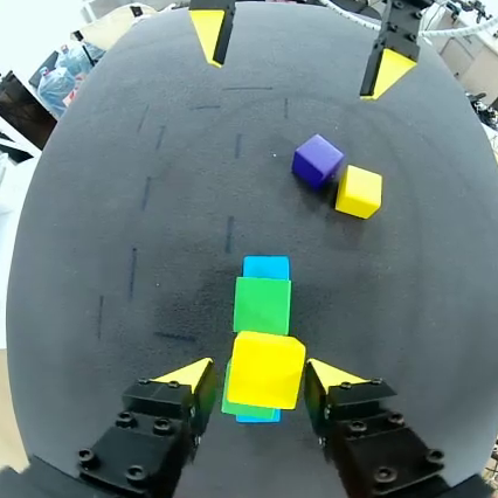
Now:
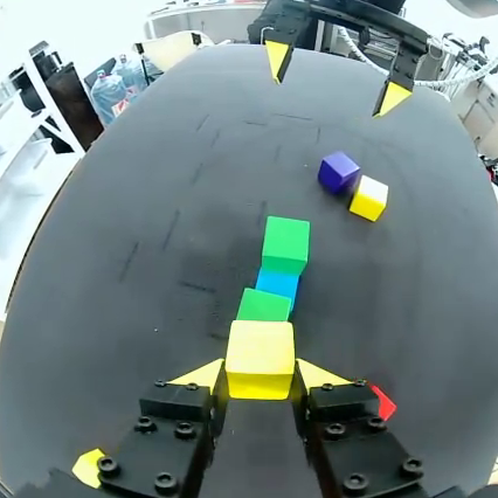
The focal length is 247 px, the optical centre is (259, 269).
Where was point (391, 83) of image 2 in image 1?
[386, 50]
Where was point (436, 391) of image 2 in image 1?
[437, 391]
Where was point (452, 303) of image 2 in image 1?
[454, 298]
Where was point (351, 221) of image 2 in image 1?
[339, 220]
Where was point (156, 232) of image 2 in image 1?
[117, 275]
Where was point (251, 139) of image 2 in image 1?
[204, 130]
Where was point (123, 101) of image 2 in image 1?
[73, 91]
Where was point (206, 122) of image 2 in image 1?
[148, 116]
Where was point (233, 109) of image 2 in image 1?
[177, 92]
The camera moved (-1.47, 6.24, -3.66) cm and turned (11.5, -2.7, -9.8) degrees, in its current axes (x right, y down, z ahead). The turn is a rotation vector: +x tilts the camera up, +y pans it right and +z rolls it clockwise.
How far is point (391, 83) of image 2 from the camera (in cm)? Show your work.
In image 1: (386, 50)
Lens distortion: too large to triangulate
Depth by eye ~ 13.5 cm
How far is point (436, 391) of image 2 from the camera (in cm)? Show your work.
In image 1: (437, 391)
Lens distortion: too large to triangulate
Depth by eye ~ 17.3 cm
